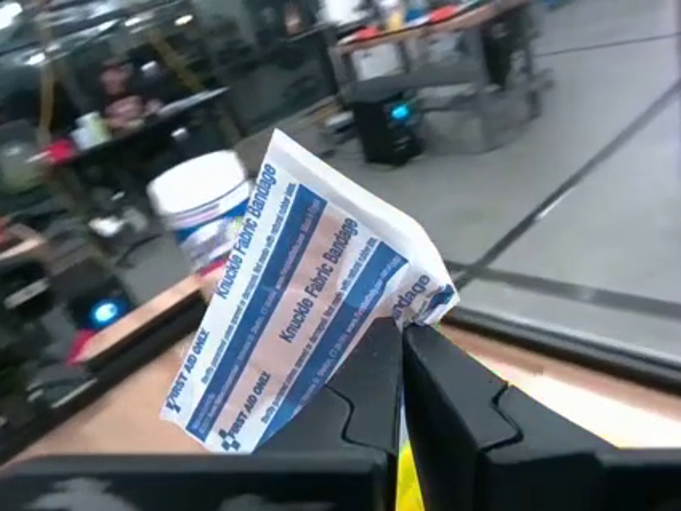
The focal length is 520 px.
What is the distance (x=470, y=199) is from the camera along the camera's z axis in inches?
106.06

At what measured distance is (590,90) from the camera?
135.59 inches

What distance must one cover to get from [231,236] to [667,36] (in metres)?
4.254

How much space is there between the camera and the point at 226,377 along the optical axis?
0.135 meters

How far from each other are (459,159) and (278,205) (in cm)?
326.5

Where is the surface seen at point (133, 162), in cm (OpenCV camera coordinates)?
(-154.0, -69.4, 397.8)

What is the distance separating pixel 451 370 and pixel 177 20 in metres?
4.319

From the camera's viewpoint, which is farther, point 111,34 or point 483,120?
point 111,34

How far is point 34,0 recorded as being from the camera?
353.6cm

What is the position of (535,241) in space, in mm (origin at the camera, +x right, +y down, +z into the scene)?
(811, -60, 2141)

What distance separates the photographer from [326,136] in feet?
13.281

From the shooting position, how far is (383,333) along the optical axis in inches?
3.80

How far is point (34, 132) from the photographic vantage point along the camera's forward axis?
146.38 inches

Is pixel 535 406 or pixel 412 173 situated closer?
pixel 535 406

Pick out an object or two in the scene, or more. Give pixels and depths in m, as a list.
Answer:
- knuckle bandage [308,313]: 0.123 m

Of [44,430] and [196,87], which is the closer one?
[44,430]

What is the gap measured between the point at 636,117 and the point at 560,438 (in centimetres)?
335.9

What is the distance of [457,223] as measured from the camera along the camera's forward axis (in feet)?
8.226
